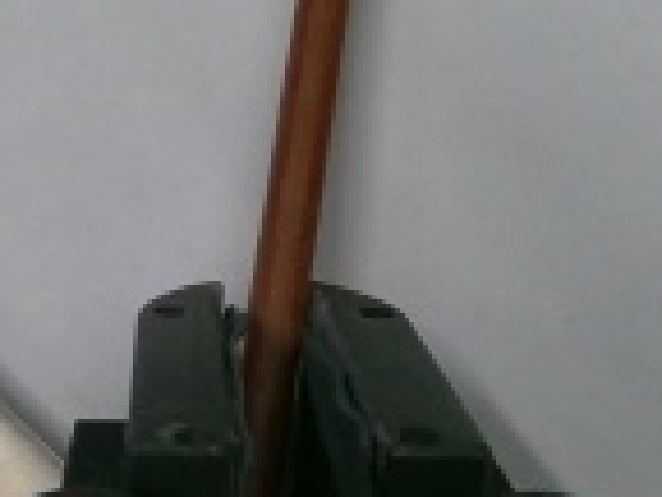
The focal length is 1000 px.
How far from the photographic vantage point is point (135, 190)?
12.8 centimetres

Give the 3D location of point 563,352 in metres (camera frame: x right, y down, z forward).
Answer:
(0.025, 0.012, 0.118)

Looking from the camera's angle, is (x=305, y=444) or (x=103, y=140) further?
(x=103, y=140)

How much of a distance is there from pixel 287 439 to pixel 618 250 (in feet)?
0.17

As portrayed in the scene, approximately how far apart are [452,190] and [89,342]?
0.05 metres

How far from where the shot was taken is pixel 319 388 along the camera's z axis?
8.6cm

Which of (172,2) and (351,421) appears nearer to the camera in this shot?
(351,421)

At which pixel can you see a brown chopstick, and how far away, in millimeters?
(314,85), 129 millimeters

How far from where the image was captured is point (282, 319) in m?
0.10

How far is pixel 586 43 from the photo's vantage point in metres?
0.14

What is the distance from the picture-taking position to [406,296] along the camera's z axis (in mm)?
121

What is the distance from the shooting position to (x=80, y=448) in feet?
0.26

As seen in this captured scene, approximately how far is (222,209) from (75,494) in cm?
6.3

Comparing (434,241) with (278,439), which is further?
(434,241)

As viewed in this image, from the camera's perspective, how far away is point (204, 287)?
0.331ft

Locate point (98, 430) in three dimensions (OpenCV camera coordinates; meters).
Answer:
(-0.020, 0.015, 0.083)

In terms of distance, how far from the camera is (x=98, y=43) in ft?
0.46

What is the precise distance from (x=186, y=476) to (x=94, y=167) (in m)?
0.07
